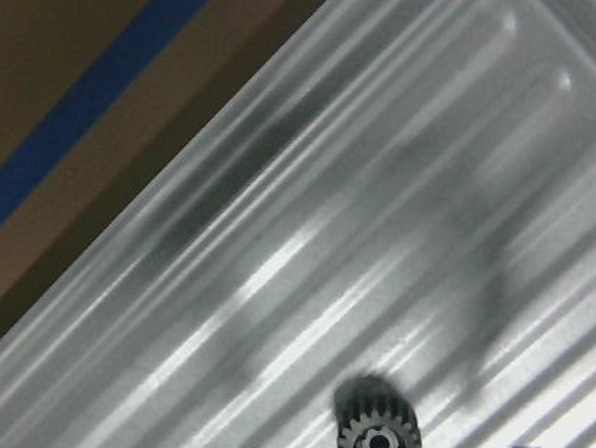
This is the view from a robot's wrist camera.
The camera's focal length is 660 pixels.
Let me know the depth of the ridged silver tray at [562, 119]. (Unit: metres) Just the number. 0.162
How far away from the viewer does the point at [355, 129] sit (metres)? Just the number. 0.166
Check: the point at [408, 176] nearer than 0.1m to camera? Nope
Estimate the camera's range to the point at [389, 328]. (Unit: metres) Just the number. 0.173
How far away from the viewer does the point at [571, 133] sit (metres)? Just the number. 0.162
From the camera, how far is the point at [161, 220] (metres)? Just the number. 0.170
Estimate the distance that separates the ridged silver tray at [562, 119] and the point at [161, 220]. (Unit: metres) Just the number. 0.103
